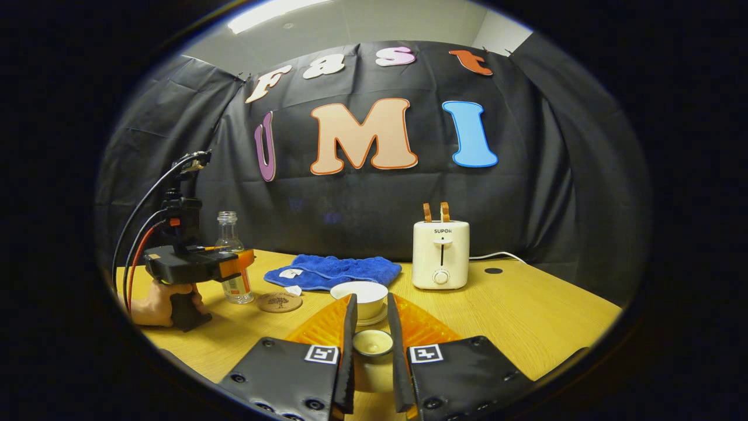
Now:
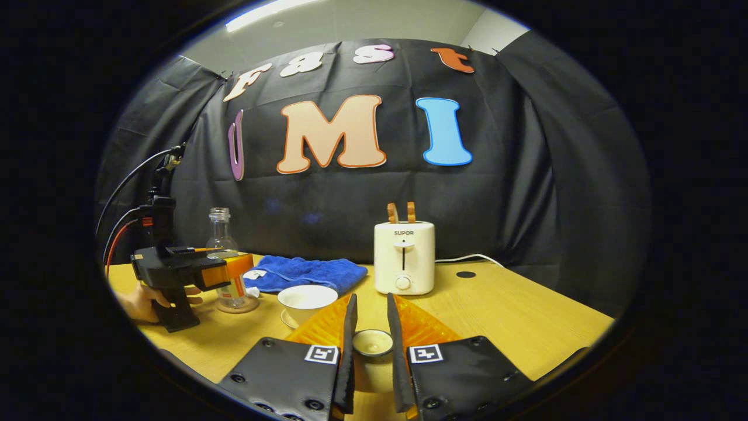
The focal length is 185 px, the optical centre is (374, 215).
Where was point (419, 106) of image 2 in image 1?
[446, 109]
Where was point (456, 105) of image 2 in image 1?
[480, 108]
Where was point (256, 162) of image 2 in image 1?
[287, 163]
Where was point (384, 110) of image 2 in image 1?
[413, 113]
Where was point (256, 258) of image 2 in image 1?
[287, 257]
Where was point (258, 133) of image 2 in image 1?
[288, 135]
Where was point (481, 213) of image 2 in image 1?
[507, 213]
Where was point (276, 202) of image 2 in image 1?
[310, 202]
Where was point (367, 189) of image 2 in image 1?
[400, 189]
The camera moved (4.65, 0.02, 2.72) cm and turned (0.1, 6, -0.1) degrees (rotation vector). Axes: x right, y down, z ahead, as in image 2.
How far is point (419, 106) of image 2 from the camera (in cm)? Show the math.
Match in image 1: (446, 109)
Lens distortion: too large to triangulate
Estimated depth ≈ 54.8 cm
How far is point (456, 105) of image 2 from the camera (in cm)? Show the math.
Match in image 1: (480, 108)
Lens distortion: too large to triangulate
Estimated depth ≈ 53.1 cm
